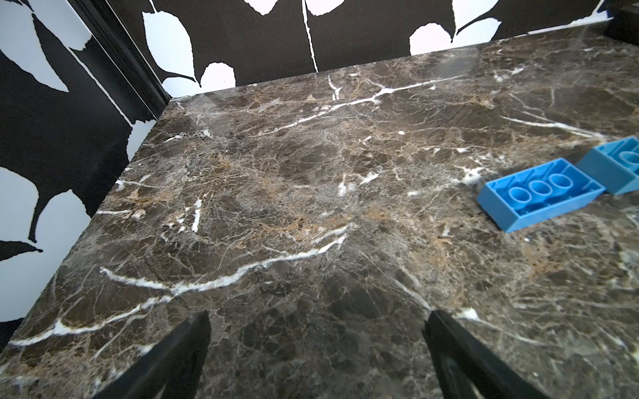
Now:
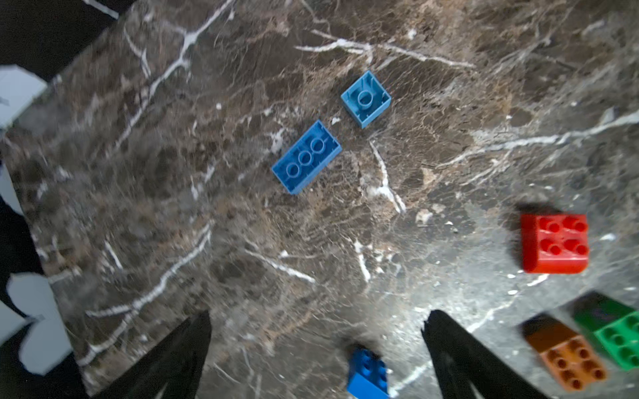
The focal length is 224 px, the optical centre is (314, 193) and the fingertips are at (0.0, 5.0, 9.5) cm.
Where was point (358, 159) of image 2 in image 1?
[610, 228]
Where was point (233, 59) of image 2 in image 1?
[428, 109]
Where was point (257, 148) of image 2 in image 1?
[442, 175]
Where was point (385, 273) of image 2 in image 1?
out of view
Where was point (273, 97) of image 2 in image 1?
[470, 142]
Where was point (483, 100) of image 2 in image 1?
out of view
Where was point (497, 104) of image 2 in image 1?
out of view
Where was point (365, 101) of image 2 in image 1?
[632, 160]
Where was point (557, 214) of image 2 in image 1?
out of view
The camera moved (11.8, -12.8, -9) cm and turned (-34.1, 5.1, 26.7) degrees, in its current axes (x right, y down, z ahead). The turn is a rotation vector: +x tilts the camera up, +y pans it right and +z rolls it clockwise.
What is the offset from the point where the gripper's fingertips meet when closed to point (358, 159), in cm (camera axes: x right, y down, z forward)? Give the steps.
Same point in image 1: (610, 228)
Lens distortion: small
With the camera's turn undone = (610, 228) rotated by (34.1, -5.1, -26.7) degrees = (586, -71)
Parallax in y = -71 - 159 = -230 px
Pixels from centre = -71 - 193 = -264 px
Depth = (focal length × move down - pixels from centre × move ahead) / parallax = (224 × (-12.8) - (-264) × (-9)) / (-230) = (-2867.2 - 2376) / (-230) = -5243.2 / (-230) = 22.8 cm
Right of the camera ≈ 4.6 cm
Down from the camera ≈ -3.3 cm
From the fingertips = (right, down, depth) - fingertips = (4.6, -3.3, 22.8) - (0.0, 5.0, 9.5) = (4.6, -8.3, 13.3) cm
Between the fingers? no
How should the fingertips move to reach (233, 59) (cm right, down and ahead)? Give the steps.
Same point in image 1: (428, 109)
Lens distortion: small
With the camera's turn undone = (428, 109) rotated by (34.1, -5.1, -26.7) degrees = (349, -193)
Parallax in y = -193 - 59 = -252 px
Pixels from centre = -193 - 193 = -386 px
Depth = (focal length × move down - pixels from centre × move ahead) / parallax = (224 × (-12.8) - (-386) × (-9)) / (-252) = (-2867.2 - 3474) / (-252) = -6341.2 / (-252) = 25.2 cm
Right of the camera ≈ -9.0 cm
Down from the camera ≈ -14.2 cm
From the fingertips = (right, down, depth) - fingertips = (-9.0, -14.2, 25.2) - (0.0, 5.0, 9.5) = (-9.0, -19.2, 15.7) cm
Between the fingers? no
